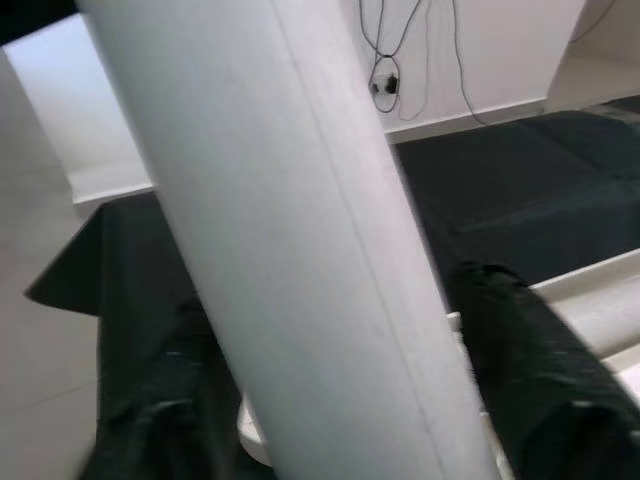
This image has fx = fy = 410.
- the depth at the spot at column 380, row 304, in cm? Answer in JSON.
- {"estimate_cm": 5.6}
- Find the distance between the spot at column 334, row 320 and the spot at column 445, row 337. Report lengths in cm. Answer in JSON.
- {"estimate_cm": 2.0}
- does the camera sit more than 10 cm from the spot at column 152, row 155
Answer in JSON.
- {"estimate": false}
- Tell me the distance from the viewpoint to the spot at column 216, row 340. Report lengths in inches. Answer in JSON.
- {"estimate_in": 2.8}
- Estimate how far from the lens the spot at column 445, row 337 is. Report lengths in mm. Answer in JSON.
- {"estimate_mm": 63}
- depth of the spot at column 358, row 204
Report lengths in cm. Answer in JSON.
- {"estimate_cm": 5.6}
